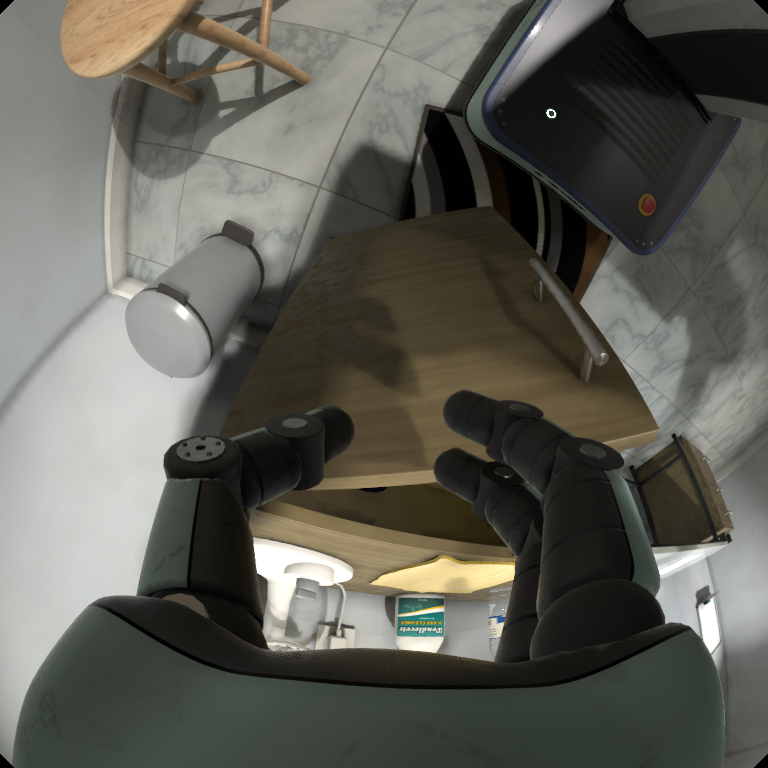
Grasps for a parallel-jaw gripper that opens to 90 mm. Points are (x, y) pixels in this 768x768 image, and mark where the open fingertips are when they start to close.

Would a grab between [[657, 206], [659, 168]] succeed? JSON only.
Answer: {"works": false, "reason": "misses"}

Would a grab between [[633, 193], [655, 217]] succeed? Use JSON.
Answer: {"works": false, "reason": "slips"}

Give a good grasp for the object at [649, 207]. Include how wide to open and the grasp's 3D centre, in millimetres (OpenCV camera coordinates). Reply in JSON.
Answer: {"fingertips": [[643, 217], [651, 192]], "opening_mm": 58, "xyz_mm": [520, -353, 410]}

